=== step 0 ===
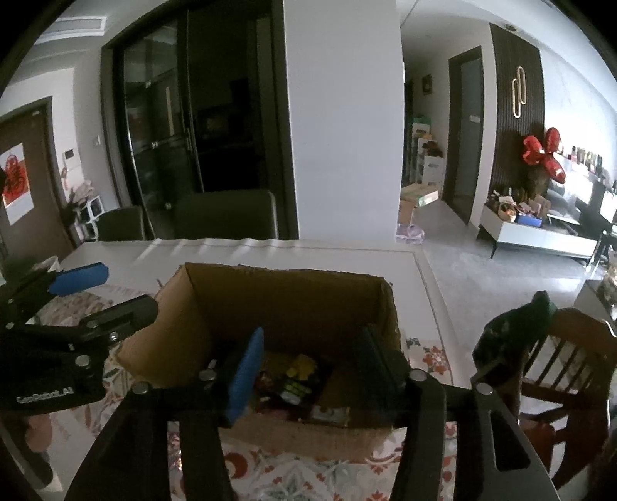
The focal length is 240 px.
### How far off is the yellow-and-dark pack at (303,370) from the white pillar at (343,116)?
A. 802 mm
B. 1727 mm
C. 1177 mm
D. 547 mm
C.

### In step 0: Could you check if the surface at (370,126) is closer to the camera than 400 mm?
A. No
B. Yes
A.

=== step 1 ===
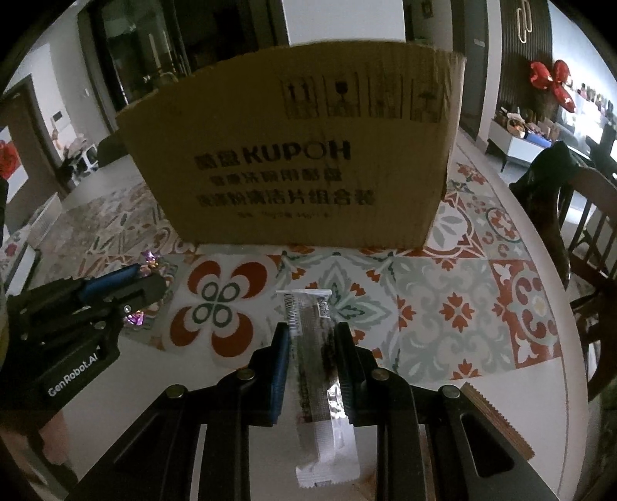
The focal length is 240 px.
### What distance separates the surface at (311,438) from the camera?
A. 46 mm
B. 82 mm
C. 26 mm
B.

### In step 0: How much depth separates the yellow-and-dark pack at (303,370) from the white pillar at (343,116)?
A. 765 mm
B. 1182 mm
A.

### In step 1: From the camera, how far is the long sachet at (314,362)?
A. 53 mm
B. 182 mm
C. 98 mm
C.

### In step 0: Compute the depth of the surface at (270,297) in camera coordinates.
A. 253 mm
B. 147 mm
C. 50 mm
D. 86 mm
A.

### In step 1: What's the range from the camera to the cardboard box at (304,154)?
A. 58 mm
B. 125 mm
B.

